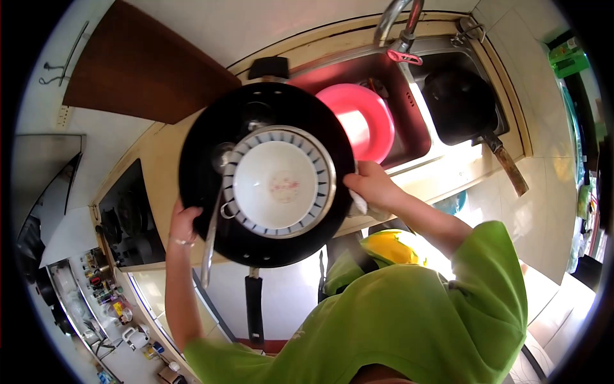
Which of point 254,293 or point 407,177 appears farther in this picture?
point 407,177

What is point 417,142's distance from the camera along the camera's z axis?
535 mm

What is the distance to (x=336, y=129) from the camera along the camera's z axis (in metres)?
0.31

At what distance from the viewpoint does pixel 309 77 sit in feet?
1.75

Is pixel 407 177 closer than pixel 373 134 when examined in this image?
Yes

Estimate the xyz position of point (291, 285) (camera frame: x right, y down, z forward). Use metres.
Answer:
(-0.145, 0.689, 1.244)

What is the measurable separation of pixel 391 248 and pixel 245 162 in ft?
1.20

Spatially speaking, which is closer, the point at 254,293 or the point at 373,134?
the point at 254,293

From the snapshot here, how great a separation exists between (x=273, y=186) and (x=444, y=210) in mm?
977

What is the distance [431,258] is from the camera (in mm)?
395

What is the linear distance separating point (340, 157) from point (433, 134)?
0.33m

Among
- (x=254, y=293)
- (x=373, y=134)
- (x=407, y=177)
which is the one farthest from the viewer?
(x=373, y=134)

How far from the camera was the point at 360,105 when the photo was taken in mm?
614

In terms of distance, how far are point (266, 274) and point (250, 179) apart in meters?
1.18

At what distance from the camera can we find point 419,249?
43.1 centimetres

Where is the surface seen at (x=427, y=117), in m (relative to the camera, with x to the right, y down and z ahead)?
(0.318, -0.187, 0.454)

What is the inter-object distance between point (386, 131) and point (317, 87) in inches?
10.39

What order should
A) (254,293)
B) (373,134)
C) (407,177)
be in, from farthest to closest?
(373,134), (407,177), (254,293)

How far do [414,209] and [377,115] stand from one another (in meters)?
0.42

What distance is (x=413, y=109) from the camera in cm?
48.4

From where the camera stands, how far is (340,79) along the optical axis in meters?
0.58

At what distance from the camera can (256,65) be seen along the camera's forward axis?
31.1 centimetres

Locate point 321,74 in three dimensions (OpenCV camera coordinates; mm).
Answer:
(28, -338, 532)
